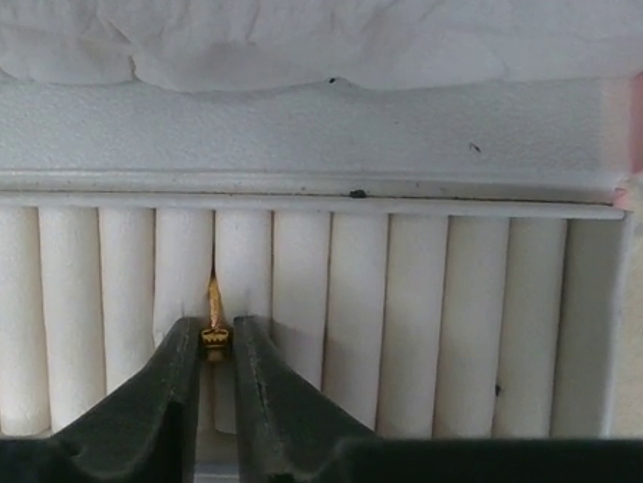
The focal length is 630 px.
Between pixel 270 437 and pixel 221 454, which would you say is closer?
pixel 270 437

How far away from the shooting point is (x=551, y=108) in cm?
12.8

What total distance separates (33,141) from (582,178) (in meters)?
0.110

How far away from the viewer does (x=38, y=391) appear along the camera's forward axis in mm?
141

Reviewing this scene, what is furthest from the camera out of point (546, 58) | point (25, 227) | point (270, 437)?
point (25, 227)

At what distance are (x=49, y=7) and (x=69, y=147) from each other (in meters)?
0.048

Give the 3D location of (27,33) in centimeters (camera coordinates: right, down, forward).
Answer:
(-4.4, -3.1, 8.8)

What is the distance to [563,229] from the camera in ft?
0.479

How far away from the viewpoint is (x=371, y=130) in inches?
4.96

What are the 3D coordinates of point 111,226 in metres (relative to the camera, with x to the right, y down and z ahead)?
(-0.048, -0.003, 0.136)

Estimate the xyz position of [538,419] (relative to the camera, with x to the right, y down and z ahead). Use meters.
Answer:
(0.049, 0.041, 0.152)

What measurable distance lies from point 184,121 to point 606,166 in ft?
0.271

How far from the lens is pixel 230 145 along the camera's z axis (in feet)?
0.408

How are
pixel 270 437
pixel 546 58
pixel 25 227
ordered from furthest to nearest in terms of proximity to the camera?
pixel 25 227, pixel 546 58, pixel 270 437

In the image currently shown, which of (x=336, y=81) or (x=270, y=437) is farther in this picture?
(x=336, y=81)

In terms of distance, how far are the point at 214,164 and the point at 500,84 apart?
56 millimetres

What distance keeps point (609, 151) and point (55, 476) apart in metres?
0.123

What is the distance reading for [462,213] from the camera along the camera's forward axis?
13.1cm

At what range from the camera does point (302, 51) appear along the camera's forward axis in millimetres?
94

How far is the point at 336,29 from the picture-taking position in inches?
3.47

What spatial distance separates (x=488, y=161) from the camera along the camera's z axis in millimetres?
129

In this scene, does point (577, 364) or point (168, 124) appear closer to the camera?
point (168, 124)

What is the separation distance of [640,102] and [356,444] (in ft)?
0.371
